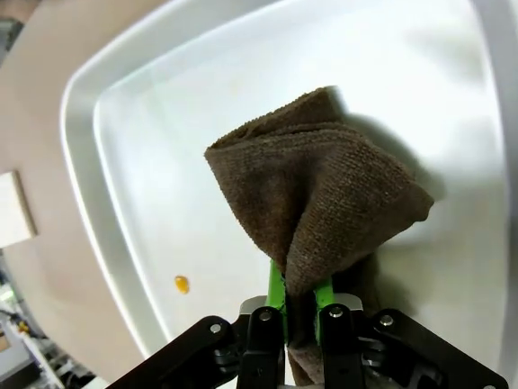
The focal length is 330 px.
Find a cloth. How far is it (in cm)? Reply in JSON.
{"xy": [315, 191], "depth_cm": 11.7}
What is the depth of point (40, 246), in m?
0.408
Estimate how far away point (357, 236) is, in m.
0.114
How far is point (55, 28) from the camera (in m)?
0.239
